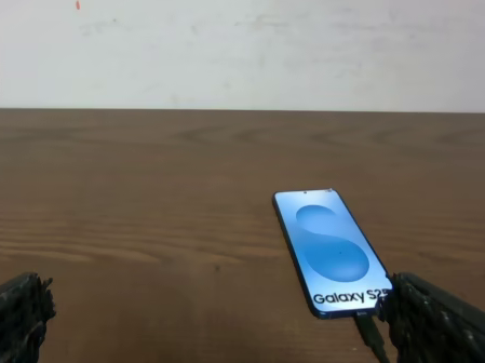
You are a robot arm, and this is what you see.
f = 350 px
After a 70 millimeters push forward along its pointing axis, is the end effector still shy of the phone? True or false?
true

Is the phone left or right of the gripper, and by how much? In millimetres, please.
111 millimeters to the right

